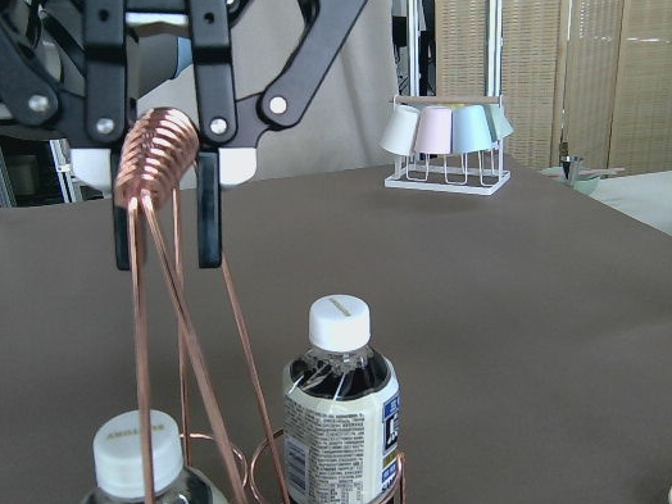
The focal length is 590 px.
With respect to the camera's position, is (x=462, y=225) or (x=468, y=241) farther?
(x=462, y=225)

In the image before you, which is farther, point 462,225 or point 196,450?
point 462,225

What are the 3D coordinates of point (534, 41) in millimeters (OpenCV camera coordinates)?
(590, -627, 1785)

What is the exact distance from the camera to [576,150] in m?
1.967

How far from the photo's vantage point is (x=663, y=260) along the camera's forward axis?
822 mm

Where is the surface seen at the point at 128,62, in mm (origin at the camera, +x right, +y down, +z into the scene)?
(-67, -61, 189)

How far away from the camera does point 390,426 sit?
318mm

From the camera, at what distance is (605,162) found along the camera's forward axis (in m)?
2.183

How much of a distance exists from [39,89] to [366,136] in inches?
72.92

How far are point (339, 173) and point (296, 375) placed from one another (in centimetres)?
109.0

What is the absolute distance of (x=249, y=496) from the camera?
47.6 cm

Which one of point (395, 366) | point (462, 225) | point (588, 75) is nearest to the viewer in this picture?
point (395, 366)

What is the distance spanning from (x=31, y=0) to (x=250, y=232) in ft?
2.428

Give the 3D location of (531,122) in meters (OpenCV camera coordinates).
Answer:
(0.609, -0.404, 1.870)

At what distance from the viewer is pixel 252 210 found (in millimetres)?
1176

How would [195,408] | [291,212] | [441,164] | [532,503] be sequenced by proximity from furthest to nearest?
[441,164] → [291,212] → [195,408] → [532,503]

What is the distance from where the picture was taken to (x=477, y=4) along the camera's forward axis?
1842 mm

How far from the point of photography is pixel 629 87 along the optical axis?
2.092 m

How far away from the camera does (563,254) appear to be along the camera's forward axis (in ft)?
2.839

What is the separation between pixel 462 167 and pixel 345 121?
2.542 ft

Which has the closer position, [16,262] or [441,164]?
[16,262]

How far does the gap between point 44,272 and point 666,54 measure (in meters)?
2.075

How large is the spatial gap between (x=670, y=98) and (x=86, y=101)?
235.3cm
